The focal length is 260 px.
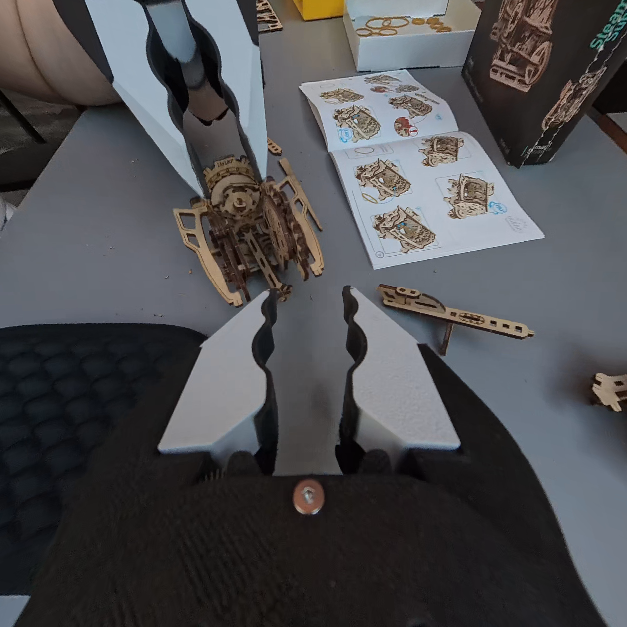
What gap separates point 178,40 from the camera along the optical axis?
155 millimetres

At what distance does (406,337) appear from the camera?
97 millimetres

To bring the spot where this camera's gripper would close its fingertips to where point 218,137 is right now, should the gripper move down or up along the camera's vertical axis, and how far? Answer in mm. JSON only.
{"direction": "up", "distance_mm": 180}

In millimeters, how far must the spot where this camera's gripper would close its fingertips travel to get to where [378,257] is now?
79

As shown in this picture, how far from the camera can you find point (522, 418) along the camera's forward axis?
5.84 inches

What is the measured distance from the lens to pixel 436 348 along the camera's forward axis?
169 millimetres

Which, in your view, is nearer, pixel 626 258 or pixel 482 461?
pixel 482 461

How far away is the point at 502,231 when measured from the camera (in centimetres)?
21.2

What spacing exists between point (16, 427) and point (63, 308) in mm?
88

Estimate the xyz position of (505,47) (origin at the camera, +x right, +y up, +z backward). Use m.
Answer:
(0.183, 0.253, -0.251)

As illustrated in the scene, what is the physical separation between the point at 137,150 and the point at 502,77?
37.7 centimetres

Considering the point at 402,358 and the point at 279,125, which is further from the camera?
the point at 279,125

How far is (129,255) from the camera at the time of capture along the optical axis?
0.213 meters

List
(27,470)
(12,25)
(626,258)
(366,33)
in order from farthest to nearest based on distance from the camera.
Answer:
(366,33)
(12,25)
(626,258)
(27,470)

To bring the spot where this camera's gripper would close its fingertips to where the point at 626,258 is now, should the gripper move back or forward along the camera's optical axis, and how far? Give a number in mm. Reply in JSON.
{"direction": "forward", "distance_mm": 43}

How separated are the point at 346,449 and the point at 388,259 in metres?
0.136

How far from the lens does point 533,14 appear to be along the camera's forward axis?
0.216 metres

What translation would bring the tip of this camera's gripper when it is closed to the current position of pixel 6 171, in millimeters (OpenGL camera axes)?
(-496, 216, -273)

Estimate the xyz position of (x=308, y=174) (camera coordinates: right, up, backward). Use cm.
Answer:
(-0.5, 13.5, -25.5)

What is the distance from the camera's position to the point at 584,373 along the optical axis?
15.9 centimetres

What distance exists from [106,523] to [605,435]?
0.220 metres

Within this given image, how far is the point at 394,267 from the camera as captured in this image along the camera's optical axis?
0.200 m

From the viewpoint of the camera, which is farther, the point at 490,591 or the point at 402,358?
the point at 402,358

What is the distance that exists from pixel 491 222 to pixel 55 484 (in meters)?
0.325

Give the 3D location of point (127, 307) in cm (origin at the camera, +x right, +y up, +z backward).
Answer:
(-13.4, 0.5, -19.0)

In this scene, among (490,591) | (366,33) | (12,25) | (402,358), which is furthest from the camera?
(366,33)

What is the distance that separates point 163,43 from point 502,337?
0.261m
